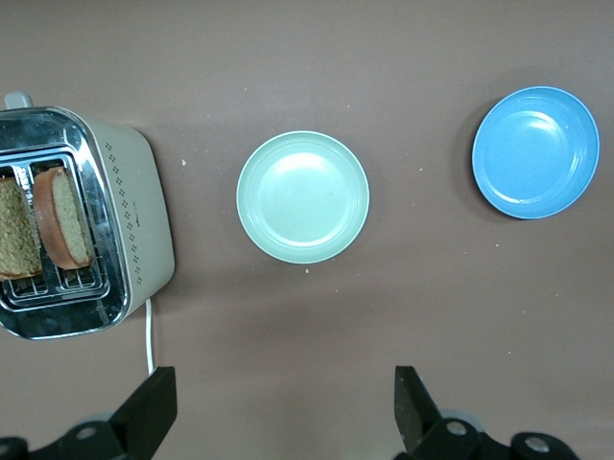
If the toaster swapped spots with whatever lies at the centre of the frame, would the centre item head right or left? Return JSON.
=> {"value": "left"}
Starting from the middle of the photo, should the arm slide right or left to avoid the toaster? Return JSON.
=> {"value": "right"}
